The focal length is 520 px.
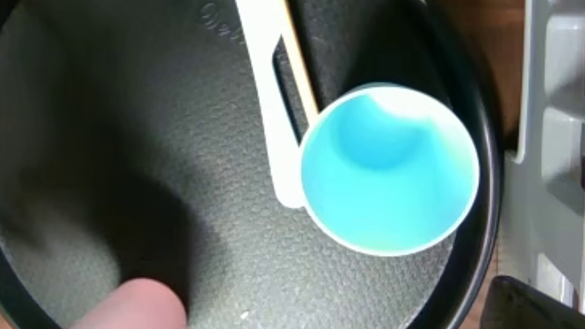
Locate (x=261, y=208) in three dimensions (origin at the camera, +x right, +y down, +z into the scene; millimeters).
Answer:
(-21, 28, 339)

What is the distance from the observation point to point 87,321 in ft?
0.970

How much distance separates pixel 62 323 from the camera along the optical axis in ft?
1.263

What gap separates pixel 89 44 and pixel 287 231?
17.6cm

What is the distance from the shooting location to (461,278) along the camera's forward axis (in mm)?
325

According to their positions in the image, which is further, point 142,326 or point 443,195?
point 142,326

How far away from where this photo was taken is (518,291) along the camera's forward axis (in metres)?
0.093

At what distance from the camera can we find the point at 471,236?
31.8 centimetres

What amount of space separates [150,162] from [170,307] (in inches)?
3.85

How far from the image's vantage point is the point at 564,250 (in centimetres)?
24.1

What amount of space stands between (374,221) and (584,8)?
12.4 centimetres

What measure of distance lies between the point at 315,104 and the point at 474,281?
0.135 meters

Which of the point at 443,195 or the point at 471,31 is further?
the point at 471,31

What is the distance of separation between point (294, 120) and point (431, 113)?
101 millimetres

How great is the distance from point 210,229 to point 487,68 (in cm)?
19.4

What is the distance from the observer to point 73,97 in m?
0.333

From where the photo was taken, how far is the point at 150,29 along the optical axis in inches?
12.34

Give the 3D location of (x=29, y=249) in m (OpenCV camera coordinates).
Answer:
(-0.195, 0.064, 0.370)

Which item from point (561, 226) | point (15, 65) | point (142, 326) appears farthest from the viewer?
point (15, 65)

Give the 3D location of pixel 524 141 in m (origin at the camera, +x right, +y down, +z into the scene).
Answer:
(0.113, -0.012, 0.277)

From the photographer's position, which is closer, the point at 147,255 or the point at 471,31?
the point at 471,31

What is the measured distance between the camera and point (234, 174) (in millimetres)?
335

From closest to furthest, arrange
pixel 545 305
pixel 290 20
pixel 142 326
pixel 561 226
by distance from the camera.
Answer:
pixel 545 305 < pixel 561 226 < pixel 290 20 < pixel 142 326
